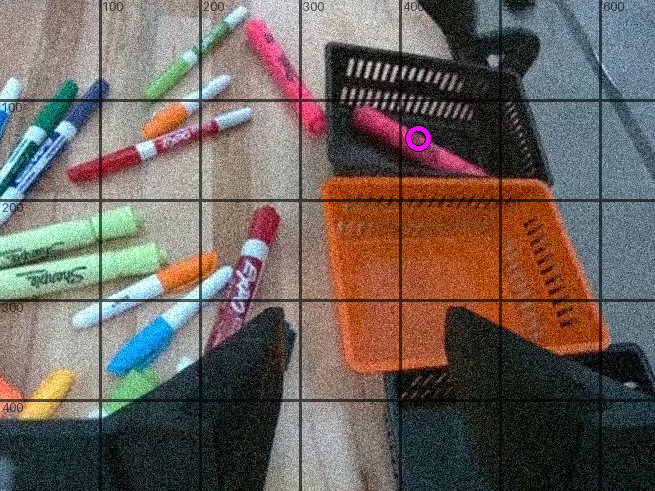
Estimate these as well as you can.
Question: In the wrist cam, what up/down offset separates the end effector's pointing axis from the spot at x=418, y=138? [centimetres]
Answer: Approximately 1.1 centimetres up.

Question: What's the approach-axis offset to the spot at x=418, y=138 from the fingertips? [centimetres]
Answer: Looks like 25.7 centimetres.

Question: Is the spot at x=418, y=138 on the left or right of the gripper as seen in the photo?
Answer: Looks like right.

